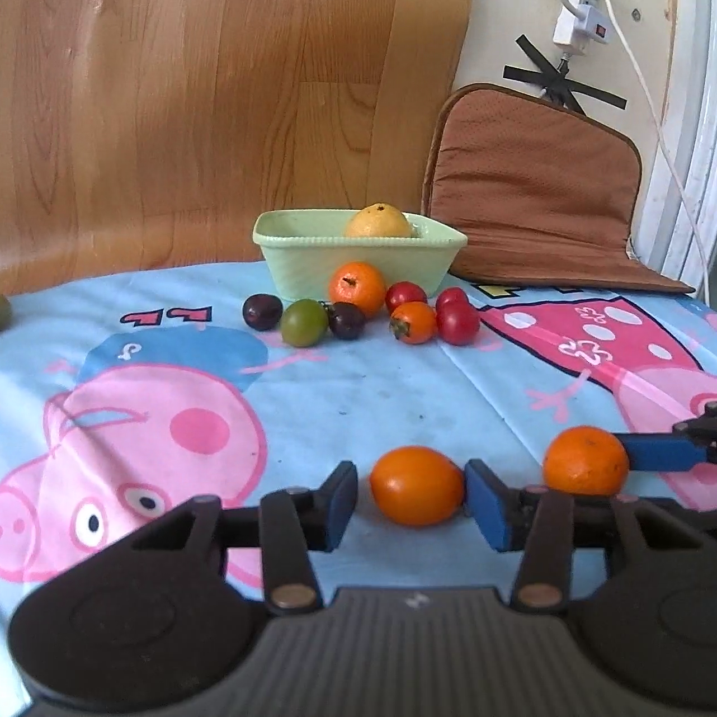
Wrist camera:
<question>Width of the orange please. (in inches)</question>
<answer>1.3 in.</answer>
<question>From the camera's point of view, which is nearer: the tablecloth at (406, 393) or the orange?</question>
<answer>The orange.</answer>
